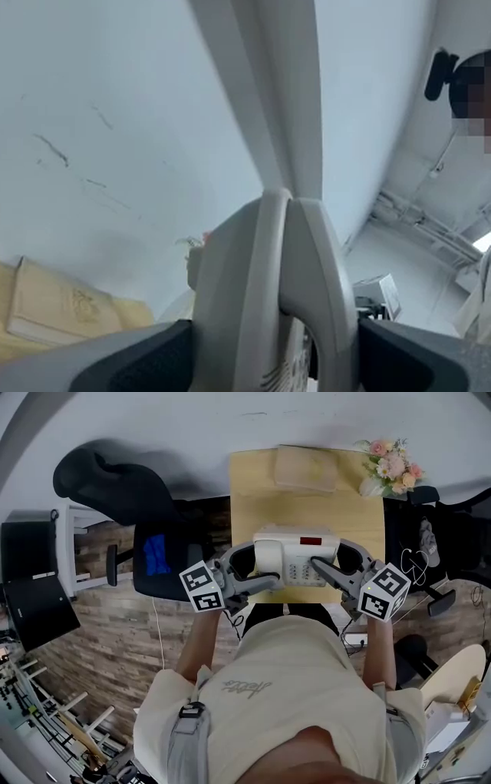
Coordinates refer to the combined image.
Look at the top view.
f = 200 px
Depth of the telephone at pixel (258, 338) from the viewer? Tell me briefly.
The camera is 59 millimetres from the telephone at pixel (258, 338).
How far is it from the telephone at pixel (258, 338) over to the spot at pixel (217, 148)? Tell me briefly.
The distance is about 536 millimetres.
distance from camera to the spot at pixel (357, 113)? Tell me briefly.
That's 674 millimetres.
